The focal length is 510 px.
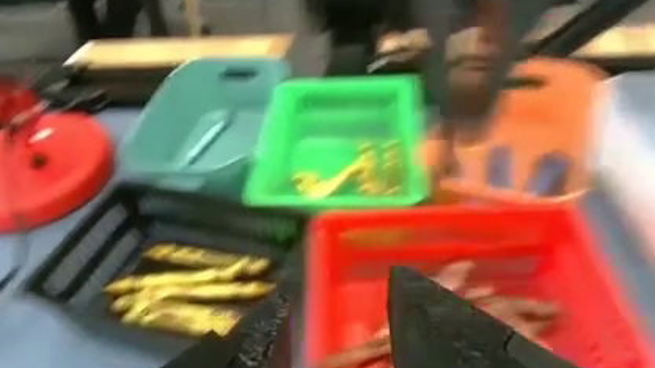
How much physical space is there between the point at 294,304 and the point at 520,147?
22.9 centimetres

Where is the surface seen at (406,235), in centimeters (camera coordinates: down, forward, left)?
(3.2, 31.8, -4.7)

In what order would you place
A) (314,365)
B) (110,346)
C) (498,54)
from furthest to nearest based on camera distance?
(110,346) > (314,365) > (498,54)

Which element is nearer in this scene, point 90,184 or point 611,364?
point 611,364

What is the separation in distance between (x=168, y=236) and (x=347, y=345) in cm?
15.6

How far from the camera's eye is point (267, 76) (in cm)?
46.9

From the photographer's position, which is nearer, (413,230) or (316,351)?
(316,351)

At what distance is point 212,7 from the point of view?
9.796 ft

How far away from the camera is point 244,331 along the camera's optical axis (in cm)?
7.3

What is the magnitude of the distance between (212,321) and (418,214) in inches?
5.61

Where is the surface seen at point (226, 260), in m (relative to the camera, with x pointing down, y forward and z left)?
(0.053, 0.351, 0.071)

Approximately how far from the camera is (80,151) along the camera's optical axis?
1.436ft

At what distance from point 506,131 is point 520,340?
15.59 inches

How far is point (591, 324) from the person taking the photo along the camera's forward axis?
0.272m

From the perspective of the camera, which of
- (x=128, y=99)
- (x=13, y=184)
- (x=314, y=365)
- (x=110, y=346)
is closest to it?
(x=314, y=365)

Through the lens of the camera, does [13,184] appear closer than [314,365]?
No

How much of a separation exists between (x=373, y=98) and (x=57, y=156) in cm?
28.0

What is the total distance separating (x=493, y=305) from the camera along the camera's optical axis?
0.304 metres

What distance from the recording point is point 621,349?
0.811 ft

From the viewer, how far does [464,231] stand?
317 millimetres

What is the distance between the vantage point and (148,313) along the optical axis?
0.319 meters

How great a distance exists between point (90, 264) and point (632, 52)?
55.5 centimetres

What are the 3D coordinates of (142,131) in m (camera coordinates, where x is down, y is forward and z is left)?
(-0.043, 0.403, 0.151)
